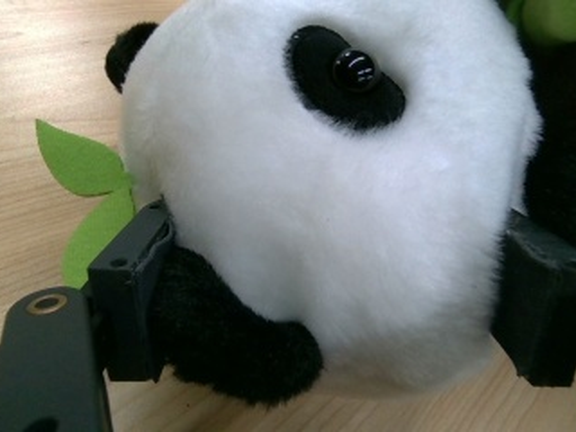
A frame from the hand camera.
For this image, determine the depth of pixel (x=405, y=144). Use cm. ~7.5 centimeters
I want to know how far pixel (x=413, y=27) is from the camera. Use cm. ~7.8 centimeters
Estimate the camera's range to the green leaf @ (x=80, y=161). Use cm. ~15.1 centimeters
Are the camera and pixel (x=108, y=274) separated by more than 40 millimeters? yep
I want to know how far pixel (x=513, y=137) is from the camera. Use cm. ~7.7 centimeters
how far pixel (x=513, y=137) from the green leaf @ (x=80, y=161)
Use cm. ~14.6 centimeters
